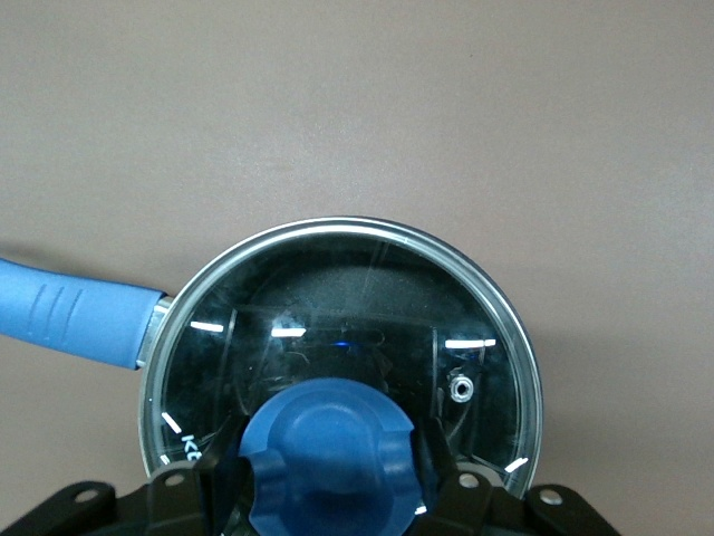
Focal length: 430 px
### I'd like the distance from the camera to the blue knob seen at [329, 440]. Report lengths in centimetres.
13.7

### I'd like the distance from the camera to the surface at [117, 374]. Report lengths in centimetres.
27.1

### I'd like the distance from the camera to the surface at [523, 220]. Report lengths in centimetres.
25.9

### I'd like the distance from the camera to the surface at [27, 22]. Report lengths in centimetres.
26.2

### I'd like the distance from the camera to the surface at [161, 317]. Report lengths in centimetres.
19.6

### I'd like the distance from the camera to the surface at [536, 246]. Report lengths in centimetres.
25.9

